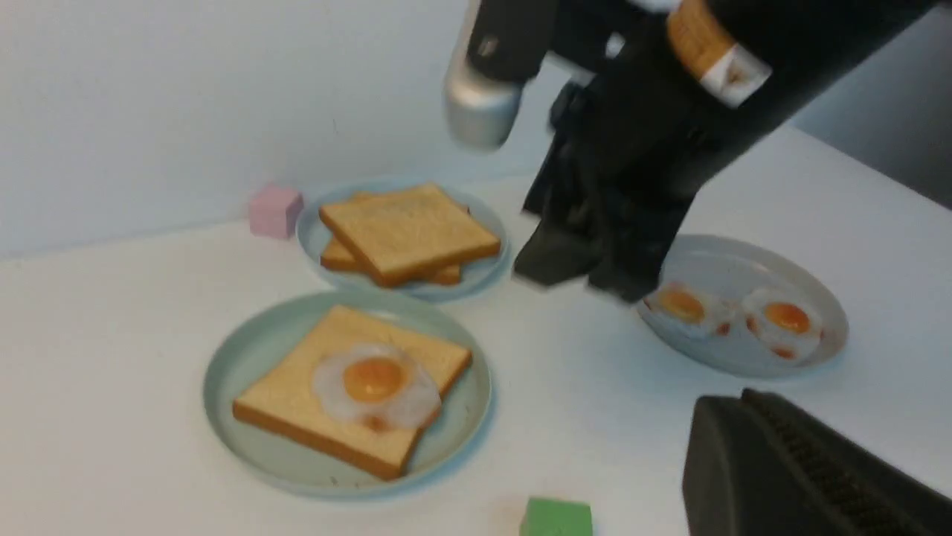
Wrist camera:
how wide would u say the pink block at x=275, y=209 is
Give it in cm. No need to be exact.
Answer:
4 cm
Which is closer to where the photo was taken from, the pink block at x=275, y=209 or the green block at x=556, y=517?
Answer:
the green block
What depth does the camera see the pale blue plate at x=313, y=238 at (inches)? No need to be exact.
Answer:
24 in
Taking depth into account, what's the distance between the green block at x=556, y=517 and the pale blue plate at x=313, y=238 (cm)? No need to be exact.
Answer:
35 cm
